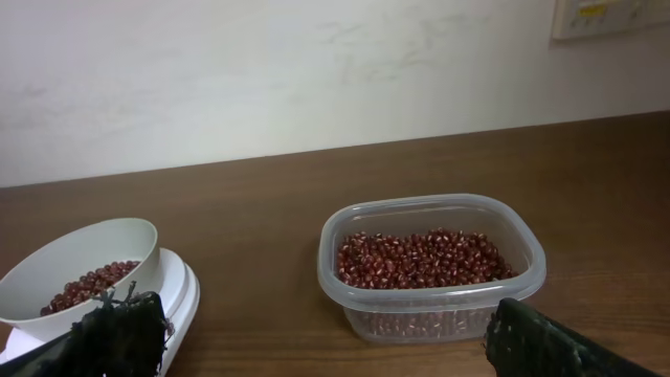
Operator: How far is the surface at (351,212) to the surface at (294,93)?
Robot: 34.0 cm.
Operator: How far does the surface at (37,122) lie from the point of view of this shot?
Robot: 61.6 cm.
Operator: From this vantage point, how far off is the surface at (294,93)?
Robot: 58.3 cm.
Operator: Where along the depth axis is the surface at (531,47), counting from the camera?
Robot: 54.1 cm.
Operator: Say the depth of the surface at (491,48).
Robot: 54.3 cm.
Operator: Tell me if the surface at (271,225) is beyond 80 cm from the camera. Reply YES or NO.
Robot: NO.
